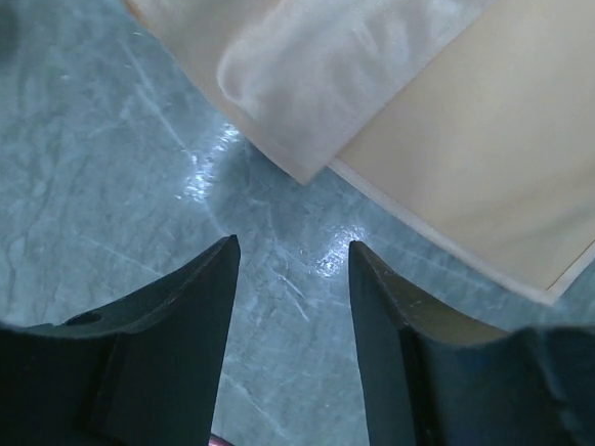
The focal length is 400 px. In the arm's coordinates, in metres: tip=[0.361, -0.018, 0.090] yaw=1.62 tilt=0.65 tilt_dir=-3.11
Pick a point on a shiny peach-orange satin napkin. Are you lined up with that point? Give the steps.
Shiny peach-orange satin napkin: at (464, 85)
Where the gripper would land if it went straight down: (298, 202)
Error right in the image: about 0.088 m
Error up in the image: about 0.064 m
Image right, in the arm's axes = (cos(yaw), sin(yaw)) = (cos(1.62), sin(1.62)) = (-0.049, 0.999)
Image up, in the arm's axes = (-sin(yaw), cos(yaw)) = (-0.999, -0.049)
Move = error right * image right + error up * image up = 0.088 * (-0.049, 0.999) + 0.064 * (-0.999, -0.049) = (-0.068, 0.085) m
Goal = tip + move = (0.361, -0.018) + (-0.068, 0.085) = (0.293, 0.067) m
Length of the move = sqrt((-0.068)^2 + 0.085^2) = 0.109 m
Lined up (within 0.02 m)? 0.109 >= 0.02, so no
